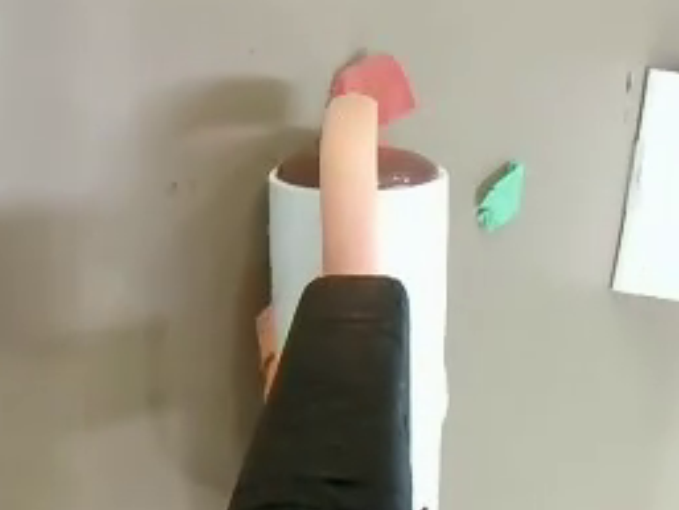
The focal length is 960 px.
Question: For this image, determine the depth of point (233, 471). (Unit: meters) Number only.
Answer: 0.268

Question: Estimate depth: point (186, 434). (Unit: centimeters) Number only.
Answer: 25.1

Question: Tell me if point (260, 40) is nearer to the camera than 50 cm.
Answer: Yes

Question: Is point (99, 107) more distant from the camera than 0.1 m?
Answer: Yes

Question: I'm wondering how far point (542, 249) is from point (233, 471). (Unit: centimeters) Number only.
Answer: 16.7

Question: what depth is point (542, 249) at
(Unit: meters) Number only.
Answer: 0.376

